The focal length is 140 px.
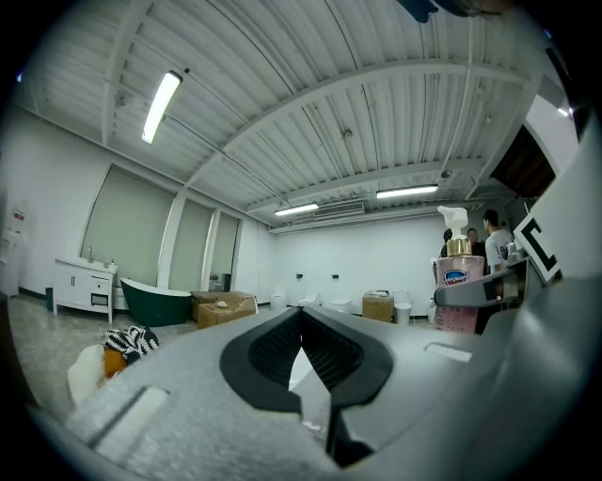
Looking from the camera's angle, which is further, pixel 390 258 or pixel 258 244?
pixel 258 244

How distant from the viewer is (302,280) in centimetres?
430.4

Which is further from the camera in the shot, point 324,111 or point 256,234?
point 256,234

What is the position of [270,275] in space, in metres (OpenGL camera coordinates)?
(-1.010, -1.268, -4.740)

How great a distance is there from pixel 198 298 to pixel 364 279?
3754 millimetres

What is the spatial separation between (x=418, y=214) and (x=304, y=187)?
2.987 m

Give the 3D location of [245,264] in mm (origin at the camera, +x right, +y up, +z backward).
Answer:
(-1580, -755, -3999)

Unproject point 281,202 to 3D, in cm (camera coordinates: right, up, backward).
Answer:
(-42.3, 84.0, -322.7)

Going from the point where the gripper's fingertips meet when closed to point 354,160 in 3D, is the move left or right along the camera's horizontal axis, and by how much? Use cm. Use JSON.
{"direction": "right", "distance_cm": 90.3}

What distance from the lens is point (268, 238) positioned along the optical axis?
491.9cm

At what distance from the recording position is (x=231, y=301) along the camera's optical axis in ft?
7.043

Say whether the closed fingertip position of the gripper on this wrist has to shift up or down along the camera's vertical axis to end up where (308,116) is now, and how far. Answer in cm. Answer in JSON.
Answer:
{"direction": "up", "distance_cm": 158.6}

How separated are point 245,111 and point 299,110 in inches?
26.78

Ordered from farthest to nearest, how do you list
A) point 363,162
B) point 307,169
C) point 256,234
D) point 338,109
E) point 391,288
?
point 256,234, point 391,288, point 307,169, point 363,162, point 338,109

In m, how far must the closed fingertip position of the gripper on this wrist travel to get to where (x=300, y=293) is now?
4.414

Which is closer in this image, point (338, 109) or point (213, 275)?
point (338, 109)

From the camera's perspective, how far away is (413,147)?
1.657 meters

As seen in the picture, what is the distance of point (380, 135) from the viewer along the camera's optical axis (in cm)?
161.1

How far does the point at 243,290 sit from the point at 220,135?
3.697m

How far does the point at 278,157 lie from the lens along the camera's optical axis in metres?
2.188

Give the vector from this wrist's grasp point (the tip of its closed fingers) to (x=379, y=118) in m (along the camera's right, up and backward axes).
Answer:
(1.005, 1.588, -1.252)

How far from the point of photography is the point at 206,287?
2.909 metres

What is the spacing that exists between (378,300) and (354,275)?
115.3 cm

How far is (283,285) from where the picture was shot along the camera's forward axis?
455.7cm

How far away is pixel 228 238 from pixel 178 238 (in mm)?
1343

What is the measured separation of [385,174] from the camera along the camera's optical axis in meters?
2.186

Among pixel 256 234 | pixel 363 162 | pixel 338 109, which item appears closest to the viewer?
pixel 338 109
